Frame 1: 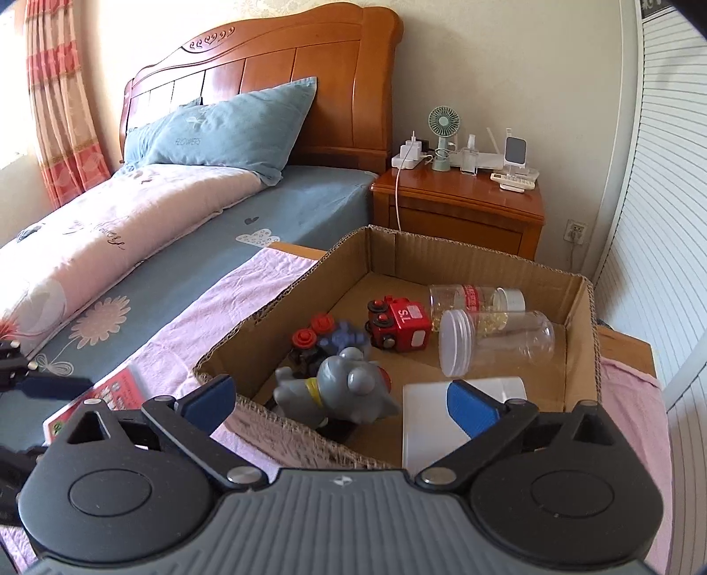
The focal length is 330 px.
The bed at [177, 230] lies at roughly 70 centimeters from the camera.
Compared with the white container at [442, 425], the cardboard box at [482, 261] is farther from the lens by 13 centimeters.
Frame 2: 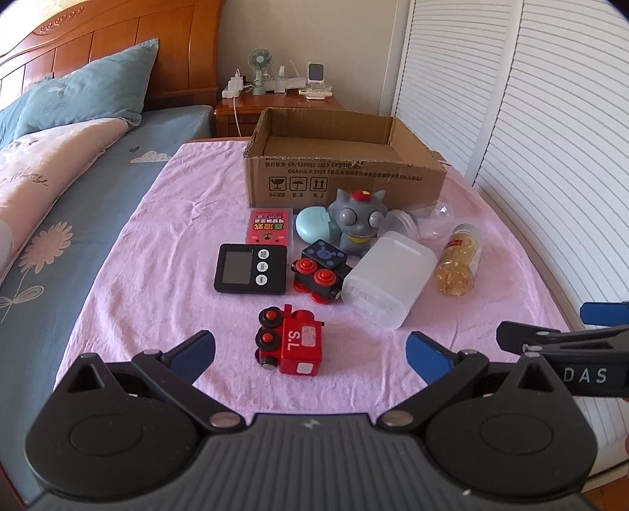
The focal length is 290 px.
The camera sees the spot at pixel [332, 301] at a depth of 27 centimeters.
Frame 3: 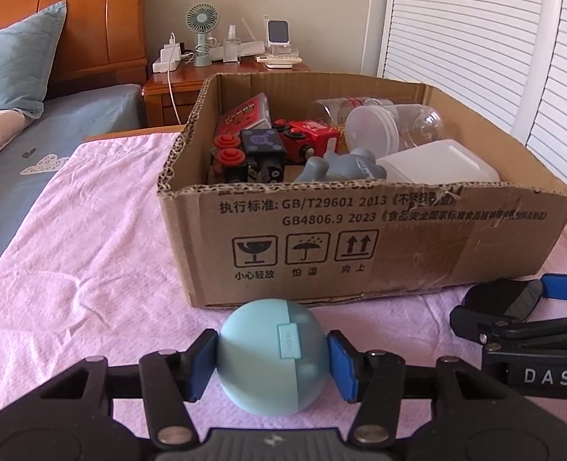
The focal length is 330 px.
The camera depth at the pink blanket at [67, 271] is 19 centimeters.
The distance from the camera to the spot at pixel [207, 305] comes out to 17 centimeters.
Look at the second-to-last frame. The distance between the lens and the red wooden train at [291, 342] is 21 centimeters.
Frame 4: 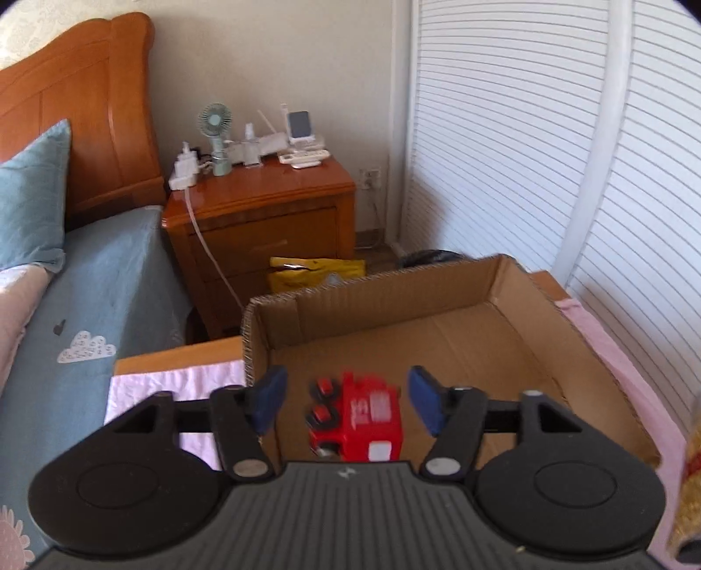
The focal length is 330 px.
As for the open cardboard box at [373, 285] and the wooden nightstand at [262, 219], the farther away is the wooden nightstand.
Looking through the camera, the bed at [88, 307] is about 47 centimeters away.
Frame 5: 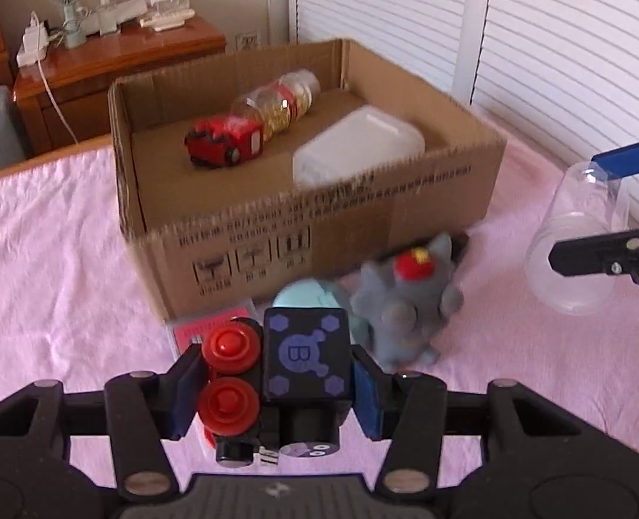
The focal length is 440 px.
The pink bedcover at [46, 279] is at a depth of 28 centimeters.
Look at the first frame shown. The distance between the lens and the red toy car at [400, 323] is 27 centimeters.
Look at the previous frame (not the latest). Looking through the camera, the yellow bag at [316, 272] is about 85 centimeters away.
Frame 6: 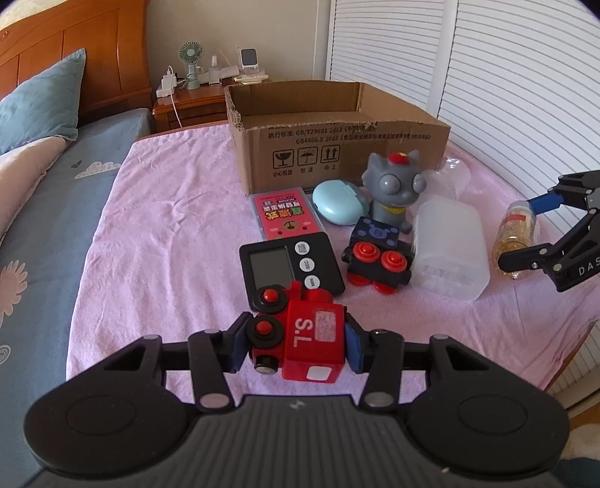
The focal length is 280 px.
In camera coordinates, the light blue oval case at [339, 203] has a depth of 25 centimeters.
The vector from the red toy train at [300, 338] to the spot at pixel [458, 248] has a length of 14 centimeters.
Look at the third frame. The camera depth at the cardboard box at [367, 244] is 16 centimeters.
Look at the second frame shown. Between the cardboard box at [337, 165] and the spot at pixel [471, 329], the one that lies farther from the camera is the cardboard box at [337, 165].
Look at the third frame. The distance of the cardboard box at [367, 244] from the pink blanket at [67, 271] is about 19 centimeters.
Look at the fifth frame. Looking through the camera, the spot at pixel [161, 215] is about 30 centimeters away.
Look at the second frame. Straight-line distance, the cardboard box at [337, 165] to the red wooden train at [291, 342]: 21 centimeters.
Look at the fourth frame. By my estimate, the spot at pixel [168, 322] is 65 centimeters from the camera.
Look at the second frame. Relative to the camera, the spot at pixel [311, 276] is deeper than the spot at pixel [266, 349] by 6 centimeters.
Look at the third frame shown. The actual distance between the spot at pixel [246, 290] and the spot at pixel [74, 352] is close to 10 centimeters.
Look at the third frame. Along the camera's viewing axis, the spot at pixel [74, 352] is 15 centimeters out.
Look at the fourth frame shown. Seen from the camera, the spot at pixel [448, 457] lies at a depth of 6 centimeters.
